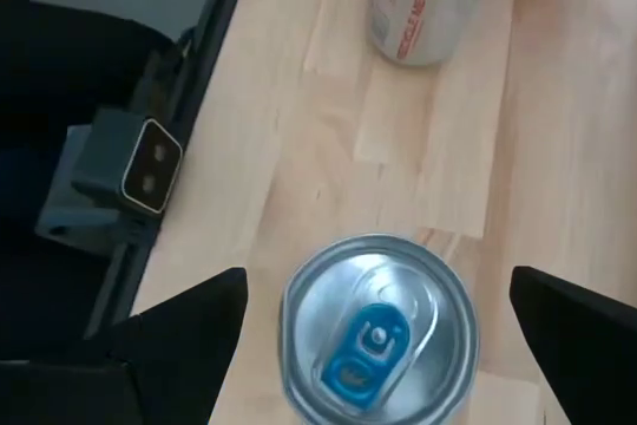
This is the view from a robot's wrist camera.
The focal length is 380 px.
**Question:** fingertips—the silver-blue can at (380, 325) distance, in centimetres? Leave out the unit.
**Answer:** 2.1

